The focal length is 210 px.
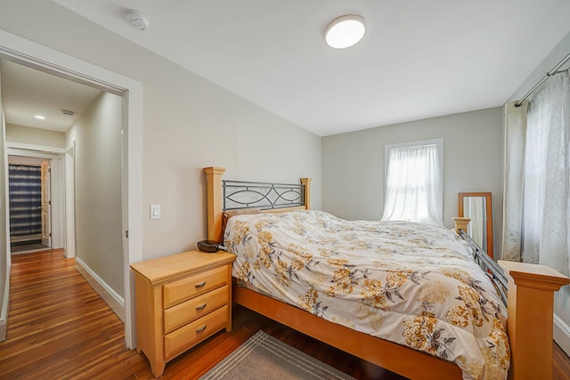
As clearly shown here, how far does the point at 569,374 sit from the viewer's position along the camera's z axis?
4.83 ft

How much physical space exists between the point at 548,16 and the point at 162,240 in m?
3.34

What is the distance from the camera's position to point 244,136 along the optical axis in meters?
2.70

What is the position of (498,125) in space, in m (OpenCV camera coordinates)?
(3.02, -0.92, 3.03)

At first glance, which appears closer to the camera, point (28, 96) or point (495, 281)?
point (495, 281)

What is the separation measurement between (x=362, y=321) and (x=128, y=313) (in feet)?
5.74

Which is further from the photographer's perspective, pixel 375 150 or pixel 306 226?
pixel 375 150

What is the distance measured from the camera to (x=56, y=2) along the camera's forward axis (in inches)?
52.6

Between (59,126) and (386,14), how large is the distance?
5.22m

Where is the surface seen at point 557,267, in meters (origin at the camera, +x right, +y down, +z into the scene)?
(2.13, 0.61, 1.67)

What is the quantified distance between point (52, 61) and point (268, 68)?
5.03 ft

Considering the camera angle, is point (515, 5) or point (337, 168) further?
point (337, 168)

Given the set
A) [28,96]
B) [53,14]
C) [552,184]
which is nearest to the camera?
[53,14]

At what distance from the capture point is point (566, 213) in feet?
5.34

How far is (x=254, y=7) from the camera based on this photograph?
1.39m

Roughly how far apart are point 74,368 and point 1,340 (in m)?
0.88

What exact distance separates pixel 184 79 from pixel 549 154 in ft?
10.8

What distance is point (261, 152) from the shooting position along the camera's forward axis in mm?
2969

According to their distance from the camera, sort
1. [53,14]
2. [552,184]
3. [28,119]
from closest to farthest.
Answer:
[53,14] → [552,184] → [28,119]

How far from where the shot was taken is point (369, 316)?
50.6 inches

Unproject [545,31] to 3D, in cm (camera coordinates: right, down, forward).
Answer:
(196, -119, 161)

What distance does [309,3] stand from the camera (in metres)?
1.35

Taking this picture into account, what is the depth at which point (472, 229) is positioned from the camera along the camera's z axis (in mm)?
3127
